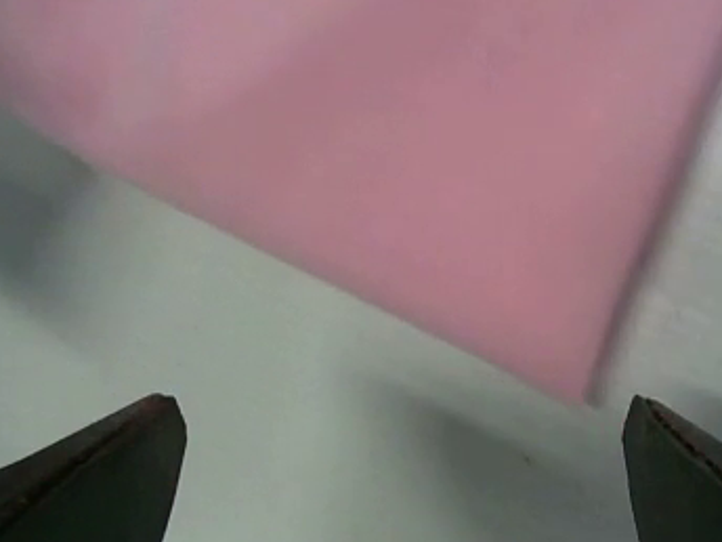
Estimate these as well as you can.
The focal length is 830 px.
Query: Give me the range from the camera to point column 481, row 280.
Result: 19.5 centimeters
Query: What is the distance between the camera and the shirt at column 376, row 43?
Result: 20.1 centimeters
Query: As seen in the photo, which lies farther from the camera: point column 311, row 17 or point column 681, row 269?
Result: point column 311, row 17
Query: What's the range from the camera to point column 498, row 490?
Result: 20.0 centimeters
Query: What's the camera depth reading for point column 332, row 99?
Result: 21.0 centimeters
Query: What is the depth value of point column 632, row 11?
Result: 16.8 centimeters
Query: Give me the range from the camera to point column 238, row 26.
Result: 22.3 centimeters
